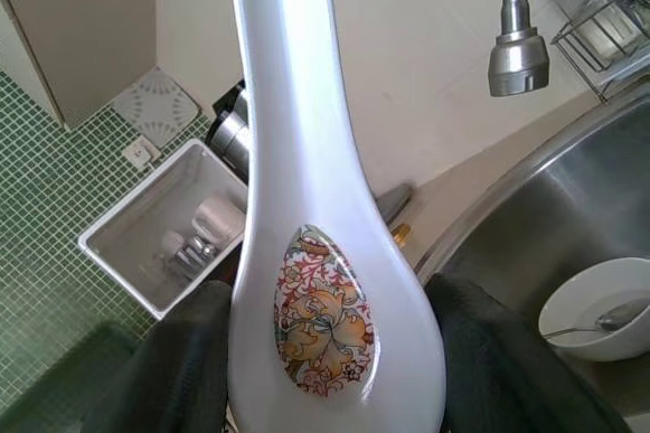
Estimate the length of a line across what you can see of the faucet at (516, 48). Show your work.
Actual size: about 3.5 cm
Opposite edges: (495, 48), (546, 48)
Size in the image = 546 - 495 = 51 px
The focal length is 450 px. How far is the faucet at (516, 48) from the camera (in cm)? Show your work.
Depth = focal length * actual size / size in the image = 450 * 3.5 / 51 = 30.9 cm
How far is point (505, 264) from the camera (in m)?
0.505
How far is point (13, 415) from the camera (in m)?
0.848
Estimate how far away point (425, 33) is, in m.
0.616
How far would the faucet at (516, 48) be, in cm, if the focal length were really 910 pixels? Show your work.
Depth = focal length * actual size / size in the image = 910 * 3.5 / 51 = 62.5 cm
